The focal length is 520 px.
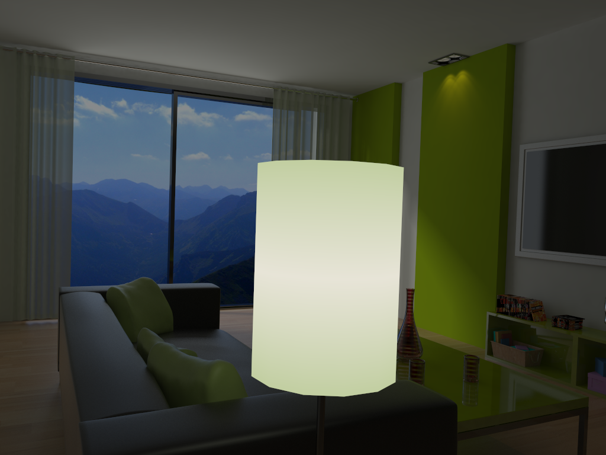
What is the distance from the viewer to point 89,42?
4.80 meters

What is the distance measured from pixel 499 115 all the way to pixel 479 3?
3.76 feet

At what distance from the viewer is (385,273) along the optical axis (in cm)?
92

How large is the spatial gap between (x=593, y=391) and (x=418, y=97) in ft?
11.0

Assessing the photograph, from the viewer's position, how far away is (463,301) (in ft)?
15.9

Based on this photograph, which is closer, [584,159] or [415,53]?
[584,159]

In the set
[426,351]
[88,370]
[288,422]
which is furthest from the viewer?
[426,351]

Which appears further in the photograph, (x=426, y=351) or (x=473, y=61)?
(x=473, y=61)

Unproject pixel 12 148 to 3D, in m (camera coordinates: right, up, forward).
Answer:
(-2.72, 0.74, 4.92)

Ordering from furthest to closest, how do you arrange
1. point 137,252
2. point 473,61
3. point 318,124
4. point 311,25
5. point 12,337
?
1. point 137,252
2. point 318,124
3. point 473,61
4. point 12,337
5. point 311,25

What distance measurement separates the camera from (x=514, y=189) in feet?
14.7

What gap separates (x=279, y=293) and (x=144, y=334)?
4.45 feet

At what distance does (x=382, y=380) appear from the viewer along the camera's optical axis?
3.04ft

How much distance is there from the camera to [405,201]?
5.83 metres

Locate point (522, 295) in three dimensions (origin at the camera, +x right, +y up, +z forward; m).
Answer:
(1.83, -0.57, 4.38)

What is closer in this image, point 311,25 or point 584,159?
point 584,159

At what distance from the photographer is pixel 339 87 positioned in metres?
6.20

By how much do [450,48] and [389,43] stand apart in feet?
1.80

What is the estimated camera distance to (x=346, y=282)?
0.88 m

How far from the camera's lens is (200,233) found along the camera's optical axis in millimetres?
12029

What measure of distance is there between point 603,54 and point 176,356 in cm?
371

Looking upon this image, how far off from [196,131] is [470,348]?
8.89 metres

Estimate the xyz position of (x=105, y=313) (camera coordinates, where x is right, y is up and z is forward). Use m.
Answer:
(-0.98, -0.42, 2.59)
